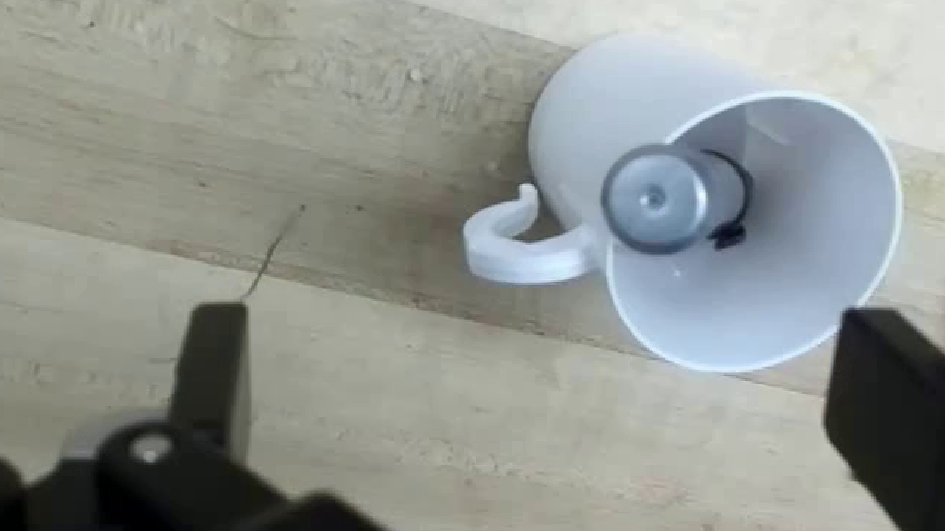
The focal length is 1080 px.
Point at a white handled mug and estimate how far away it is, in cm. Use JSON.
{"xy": [730, 304], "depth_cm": 29.0}
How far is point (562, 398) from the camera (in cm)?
36.6
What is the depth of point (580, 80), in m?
0.304
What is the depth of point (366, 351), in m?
0.350
